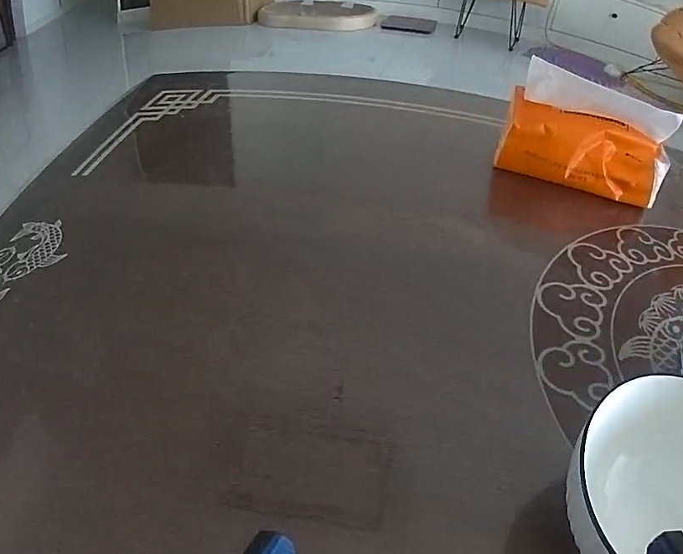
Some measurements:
What's the z-distance of the brown table at column 208, row 344 from the camera, in centimeters? Use a full sentence. Answer: In camera coordinates, the brown table at column 208, row 344 has a depth of 29.3 centimetres.
Tell me the distance between the camera and the orange tissue pack at column 582, row 146. Answer in centimeters. Use a full sentence. Answer: The camera sees the orange tissue pack at column 582, row 146 at a depth of 39.7 centimetres.
Need depth of the spot at pixel column 146, row 83 from the camera. Answer in centimeters. Use a full sentence. Answer: Along the camera's viewing axis, the spot at pixel column 146, row 83 is 60.5 centimetres out.
